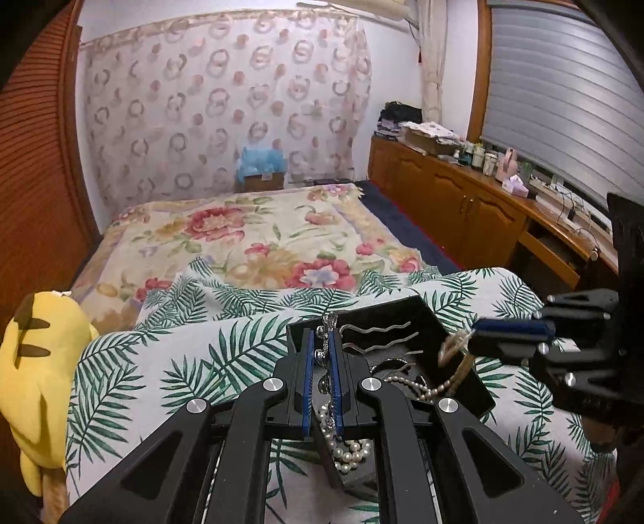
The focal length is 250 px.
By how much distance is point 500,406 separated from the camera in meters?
0.18

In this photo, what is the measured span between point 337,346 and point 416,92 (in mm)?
2444

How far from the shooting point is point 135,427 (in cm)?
14.1

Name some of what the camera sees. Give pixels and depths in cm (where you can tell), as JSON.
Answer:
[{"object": "yellow plush toy", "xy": [36, 362]}, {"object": "pearl necklace", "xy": [424, 391]}, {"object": "black open jewelry box", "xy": [422, 310], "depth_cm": 21.1}, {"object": "silver hair comb", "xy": [373, 329], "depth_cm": 21.5}, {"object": "floral bed", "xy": [249, 229], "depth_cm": 94.1}]

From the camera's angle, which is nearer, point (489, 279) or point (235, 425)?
point (235, 425)

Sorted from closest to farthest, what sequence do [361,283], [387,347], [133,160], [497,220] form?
1. [387,347]
2. [361,283]
3. [497,220]
4. [133,160]

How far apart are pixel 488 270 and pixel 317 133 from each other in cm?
182.8

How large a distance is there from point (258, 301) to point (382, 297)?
33.0 cm

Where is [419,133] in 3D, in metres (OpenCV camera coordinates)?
(0.666, -0.958, 1.400)

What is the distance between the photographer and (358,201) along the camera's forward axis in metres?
1.22

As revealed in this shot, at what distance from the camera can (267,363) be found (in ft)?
0.71

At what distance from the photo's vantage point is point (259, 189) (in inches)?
64.89

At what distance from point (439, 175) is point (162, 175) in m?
1.99

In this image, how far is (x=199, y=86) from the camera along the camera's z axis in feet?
4.00

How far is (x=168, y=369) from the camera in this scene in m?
0.19

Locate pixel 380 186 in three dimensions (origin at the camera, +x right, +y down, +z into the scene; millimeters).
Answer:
(505, -762, 2018)

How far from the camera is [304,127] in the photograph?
1709mm

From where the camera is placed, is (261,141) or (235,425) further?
(261,141)
